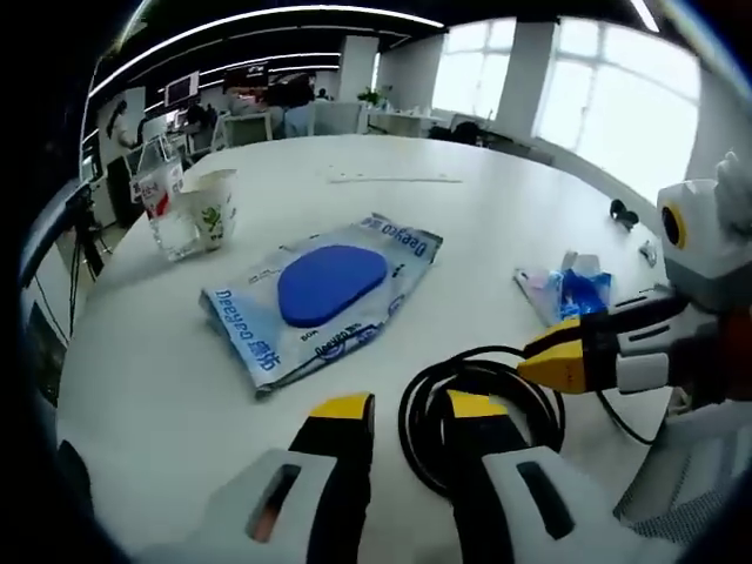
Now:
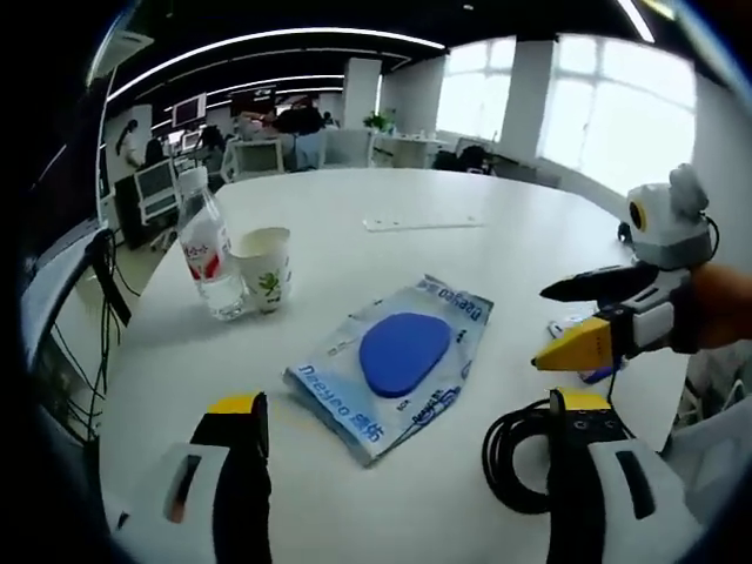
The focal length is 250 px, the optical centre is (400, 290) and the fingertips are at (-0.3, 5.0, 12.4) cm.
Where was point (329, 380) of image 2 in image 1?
[241, 304]
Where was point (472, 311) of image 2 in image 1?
[417, 247]
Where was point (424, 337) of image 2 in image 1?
[354, 269]
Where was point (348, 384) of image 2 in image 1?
[260, 310]
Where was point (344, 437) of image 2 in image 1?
[240, 362]
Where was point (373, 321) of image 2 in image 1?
[302, 252]
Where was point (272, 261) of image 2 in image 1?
[214, 196]
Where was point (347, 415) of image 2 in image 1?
[247, 339]
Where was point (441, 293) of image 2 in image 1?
[384, 228]
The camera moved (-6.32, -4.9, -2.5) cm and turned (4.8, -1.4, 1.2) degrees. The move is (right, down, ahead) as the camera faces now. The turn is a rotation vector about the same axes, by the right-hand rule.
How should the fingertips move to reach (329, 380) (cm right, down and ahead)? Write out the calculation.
Same point in image 1: (241, 304)
Lens distortion: too large to triangulate
Estimated depth: about 20.4 cm
Right of the camera: about -6.3 cm
Down from the camera: about 8.0 cm
From the fingertips = (right, down, depth) - fingertips = (-6.3, 8.0, 20.4) - (-0.3, 5.0, 12.4) = (-6.0, 3.0, 8.0) cm
Would the fingertips close on that exact spot? no
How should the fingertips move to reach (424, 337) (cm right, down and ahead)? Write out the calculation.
Same point in image 1: (354, 269)
Lens distortion: small
Without the rotation = (354, 269) rotated by (-4.8, 1.4, -1.2) degrees = (360, 291)
Disparity in x = 360 - 424 = -64 px
Pixels from centre = 360 - 400 = -40 px
Depth = (focal length * move right - pixels from centre * move ahead) / disparity = (250 * (-6.32) - (-40) * (-2.5)) / (-64) = (-1580 - 100) / (-64) = -1680 / (-64) = 26.2 cm
Right of the camera: about 2.6 cm
Down from the camera: about 5.1 cm
From the fingertips = (right, down, depth) - fingertips = (2.6, 5.1, 26.2) - (-0.3, 5.0, 12.4) = (2.9, 0.1, 13.8) cm
Would the fingertips close on that exact spot? no
